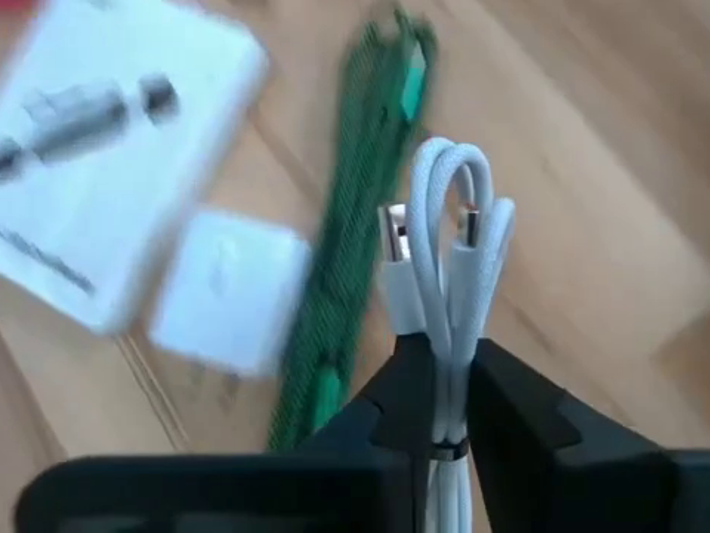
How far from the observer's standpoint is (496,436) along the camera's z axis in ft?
0.248

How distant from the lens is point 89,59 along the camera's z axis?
0.187 m

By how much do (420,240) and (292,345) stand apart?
3.20 inches

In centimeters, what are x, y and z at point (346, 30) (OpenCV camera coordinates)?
(-0.3, -8.9, 18.2)

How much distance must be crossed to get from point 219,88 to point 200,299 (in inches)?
3.01

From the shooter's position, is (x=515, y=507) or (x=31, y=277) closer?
(x=515, y=507)

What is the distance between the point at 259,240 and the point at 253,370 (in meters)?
0.040

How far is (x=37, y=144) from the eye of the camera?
0.616 feet

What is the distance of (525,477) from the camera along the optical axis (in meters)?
0.063

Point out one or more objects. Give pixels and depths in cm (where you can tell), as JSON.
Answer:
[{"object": "bundled white USB cable", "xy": [434, 222]}, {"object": "small white block", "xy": [227, 289], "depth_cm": 15.2}, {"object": "white card box", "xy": [88, 148], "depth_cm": 18.3}]

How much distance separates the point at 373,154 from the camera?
16.5cm

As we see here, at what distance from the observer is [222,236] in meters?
0.154

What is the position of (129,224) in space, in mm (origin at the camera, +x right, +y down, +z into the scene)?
(-78, -15, 177)

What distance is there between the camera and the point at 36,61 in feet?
0.630

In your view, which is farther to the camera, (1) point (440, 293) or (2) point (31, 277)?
(2) point (31, 277)

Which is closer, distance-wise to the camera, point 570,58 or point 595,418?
point 595,418

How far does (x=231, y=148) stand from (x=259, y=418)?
0.099m

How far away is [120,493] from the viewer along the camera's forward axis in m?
0.037
